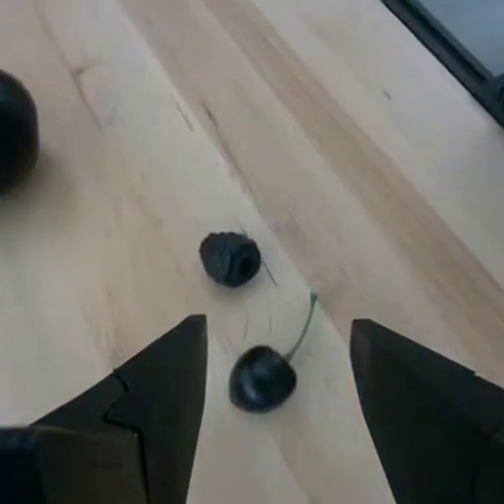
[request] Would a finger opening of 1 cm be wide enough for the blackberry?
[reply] No
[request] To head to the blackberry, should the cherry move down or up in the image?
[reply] up
